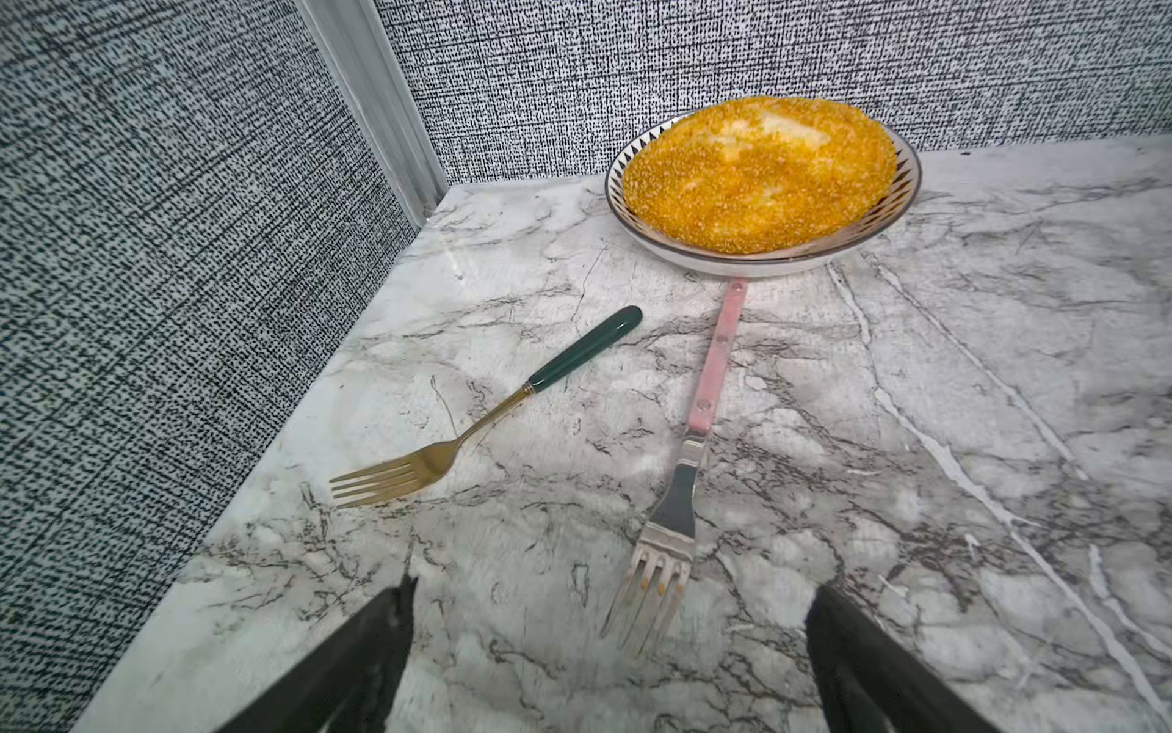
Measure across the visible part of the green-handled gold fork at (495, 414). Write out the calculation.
Physical size ≈ 15.8 cm
Endpoints: (340, 506), (598, 354)
Size in the image = √((598 - 340)² + (506 - 354)²) = 299 px
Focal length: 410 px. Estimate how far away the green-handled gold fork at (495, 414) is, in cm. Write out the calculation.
Depth = focal length × physical size / size in the image = 410 × 15.8 / 299 = 21.7 cm
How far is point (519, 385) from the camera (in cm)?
24.2
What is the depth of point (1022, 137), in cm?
34.4
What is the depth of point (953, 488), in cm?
17.4
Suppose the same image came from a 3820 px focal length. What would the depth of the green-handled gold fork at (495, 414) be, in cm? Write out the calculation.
Depth = focal length × physical size / size in the image = 3820 × 15.8 / 299 = 201.9 cm
